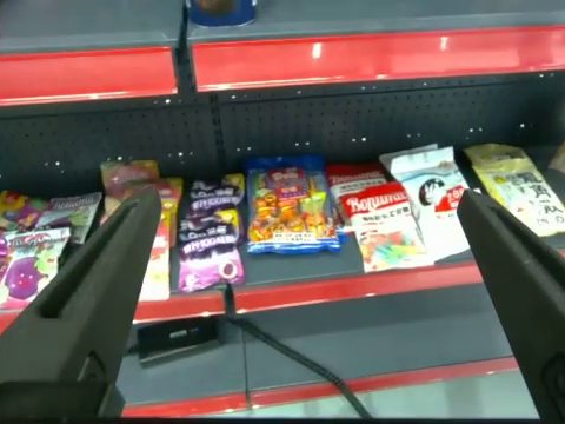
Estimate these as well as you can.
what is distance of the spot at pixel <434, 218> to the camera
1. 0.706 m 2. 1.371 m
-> 1.
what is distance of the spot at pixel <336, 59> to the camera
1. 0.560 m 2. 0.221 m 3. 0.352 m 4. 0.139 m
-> 3.
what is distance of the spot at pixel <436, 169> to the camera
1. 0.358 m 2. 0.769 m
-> 2.
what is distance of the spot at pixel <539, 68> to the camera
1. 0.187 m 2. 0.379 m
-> 2.
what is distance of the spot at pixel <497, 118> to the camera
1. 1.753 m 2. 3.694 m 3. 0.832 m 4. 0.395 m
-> 3.
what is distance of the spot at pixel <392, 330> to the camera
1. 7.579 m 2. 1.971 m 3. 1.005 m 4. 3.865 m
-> 3.
